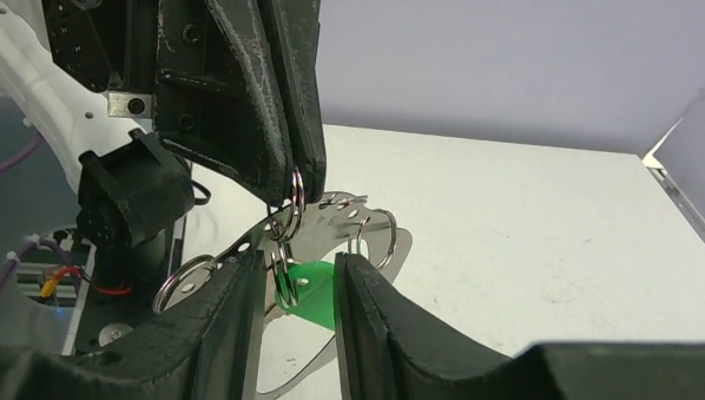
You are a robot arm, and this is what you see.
Need the closer of point [531, 253] and point [153, 109] to the camera. Answer: Point [153, 109].
Quick one: depth of point [248, 50] (millimeters)? Answer: About 137 millimetres.
What is the distance between the camera and point [133, 111] (millimeters)? Answer: About 181 millimetres.
Next: point [433, 104] or point [47, 322], which is closer to the camera? Answer: Point [47, 322].
Measure how far point [248, 50] and point [531, 253] are from each other. In millimeters, please. Answer: About 579 millimetres.
Less than 100 millimetres from the camera: is that where point [72, 61] is? Answer: No.
